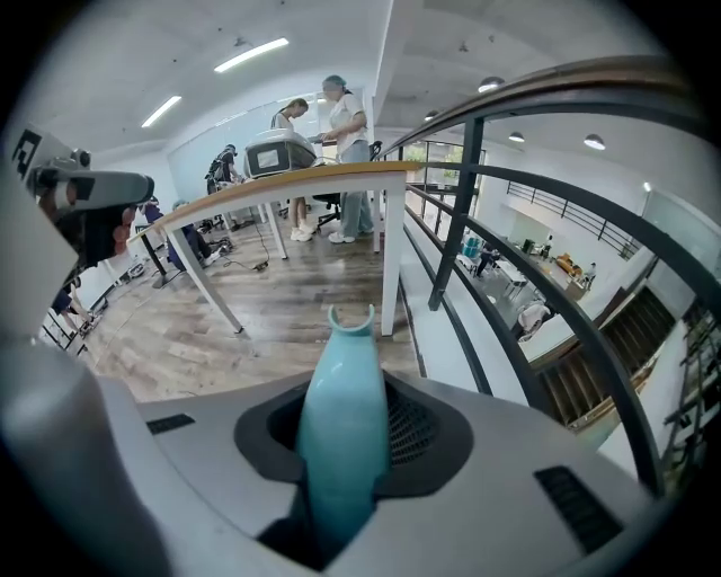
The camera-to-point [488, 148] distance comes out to 422 cm.
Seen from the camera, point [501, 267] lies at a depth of 461 cm.
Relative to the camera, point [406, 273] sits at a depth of 115 cm.
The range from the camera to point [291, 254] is 167 cm.
